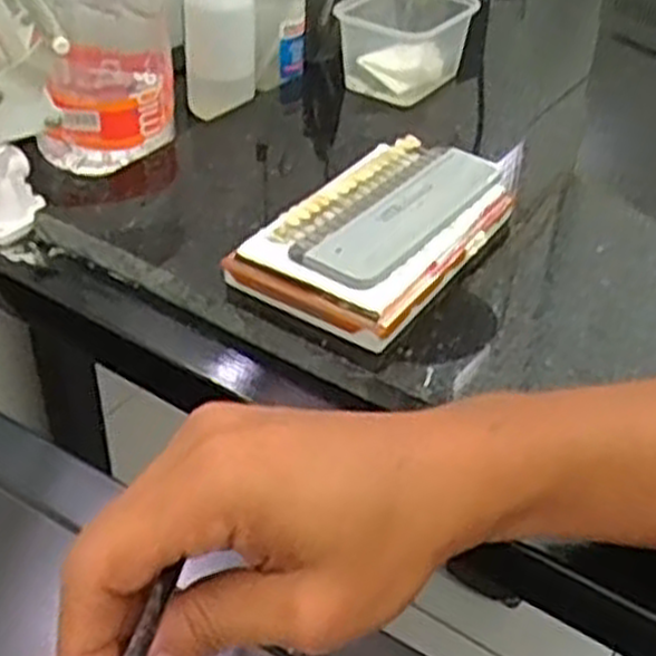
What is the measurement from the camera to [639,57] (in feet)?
4.426

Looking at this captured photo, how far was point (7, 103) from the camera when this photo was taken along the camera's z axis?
0.484 m

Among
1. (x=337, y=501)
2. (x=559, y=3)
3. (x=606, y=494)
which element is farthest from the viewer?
(x=559, y=3)

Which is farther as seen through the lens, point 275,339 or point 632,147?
point 632,147

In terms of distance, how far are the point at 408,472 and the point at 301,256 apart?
182 millimetres

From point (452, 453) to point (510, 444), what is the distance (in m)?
0.022

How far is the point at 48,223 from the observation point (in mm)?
509

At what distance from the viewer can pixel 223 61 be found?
60.9 centimetres

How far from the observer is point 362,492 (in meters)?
0.276

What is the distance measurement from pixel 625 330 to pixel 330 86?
385 millimetres

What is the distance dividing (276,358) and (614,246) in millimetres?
210

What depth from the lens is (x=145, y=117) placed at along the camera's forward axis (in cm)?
55.8

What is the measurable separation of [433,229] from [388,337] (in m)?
0.076

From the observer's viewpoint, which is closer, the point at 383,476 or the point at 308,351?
the point at 383,476

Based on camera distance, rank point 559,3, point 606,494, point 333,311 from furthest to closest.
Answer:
1. point 559,3
2. point 333,311
3. point 606,494

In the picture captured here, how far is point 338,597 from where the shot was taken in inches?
10.84

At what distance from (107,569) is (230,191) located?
0.464 m

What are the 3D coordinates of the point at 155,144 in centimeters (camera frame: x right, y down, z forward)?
(-11.1, -11.9, 58.1)

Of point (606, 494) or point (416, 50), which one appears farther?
point (416, 50)

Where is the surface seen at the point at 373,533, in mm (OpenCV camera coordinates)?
(14, 63, 275)

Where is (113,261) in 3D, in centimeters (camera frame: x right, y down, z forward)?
(-11.5, -3.6, 49.0)

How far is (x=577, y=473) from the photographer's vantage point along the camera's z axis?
299 mm

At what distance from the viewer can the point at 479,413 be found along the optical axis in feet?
1.026
